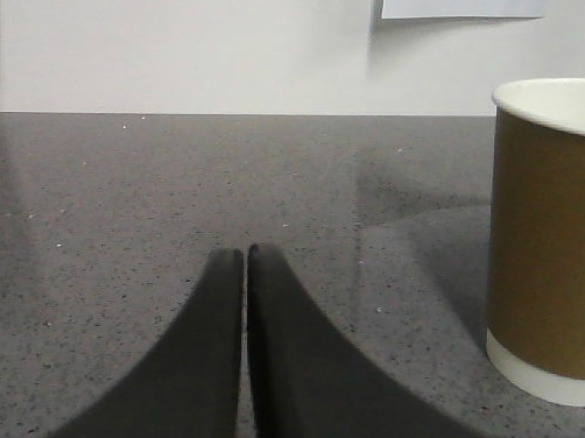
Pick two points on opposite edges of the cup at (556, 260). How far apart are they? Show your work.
Actual size ≈ 15.0 cm
Opposite edges: (556, 78), (556, 403)
Size in the image = 403 - 78 = 325 px
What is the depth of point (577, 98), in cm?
27.9
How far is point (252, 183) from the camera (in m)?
0.492
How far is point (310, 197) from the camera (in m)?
0.464
